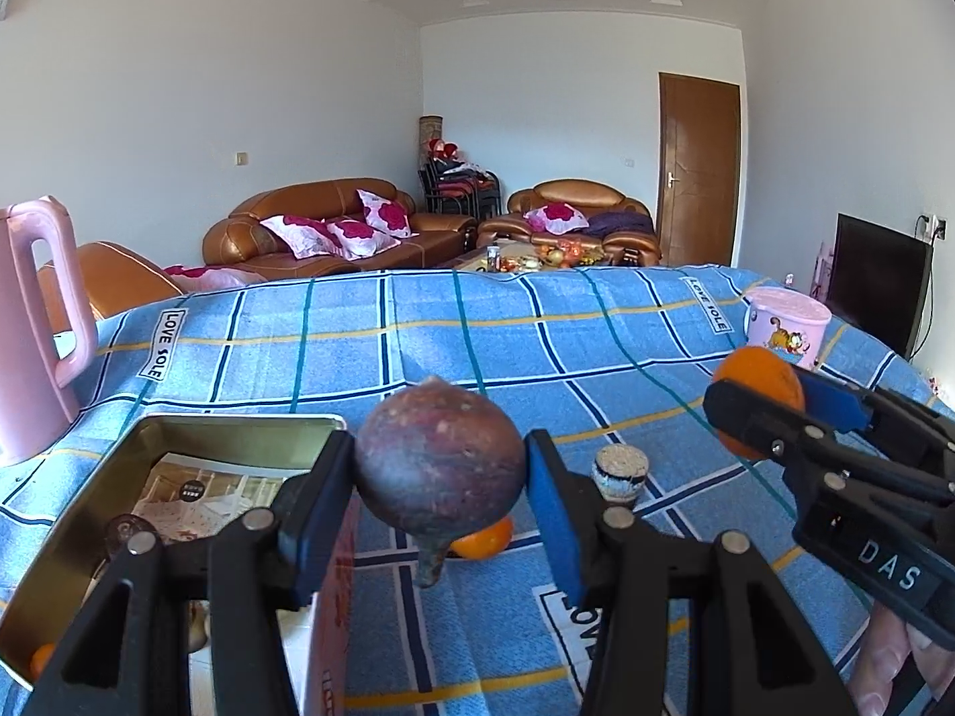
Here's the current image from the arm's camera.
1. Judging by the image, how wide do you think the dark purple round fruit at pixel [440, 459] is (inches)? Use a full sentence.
Width-wise, the dark purple round fruit at pixel [440, 459] comes in at 1.7 inches.
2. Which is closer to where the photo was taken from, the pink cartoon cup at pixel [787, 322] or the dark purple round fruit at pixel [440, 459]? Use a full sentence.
Comparing the pink cartoon cup at pixel [787, 322] with the dark purple round fruit at pixel [440, 459], the nearer to the camera is the dark purple round fruit.
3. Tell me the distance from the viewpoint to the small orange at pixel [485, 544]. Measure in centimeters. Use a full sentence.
Along the camera's viewing axis, the small orange at pixel [485, 544] is 17.3 centimeters out.
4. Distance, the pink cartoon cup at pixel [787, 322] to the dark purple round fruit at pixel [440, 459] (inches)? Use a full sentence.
Measured point to point, the pink cartoon cup at pixel [787, 322] and the dark purple round fruit at pixel [440, 459] are 15.0 inches apart.
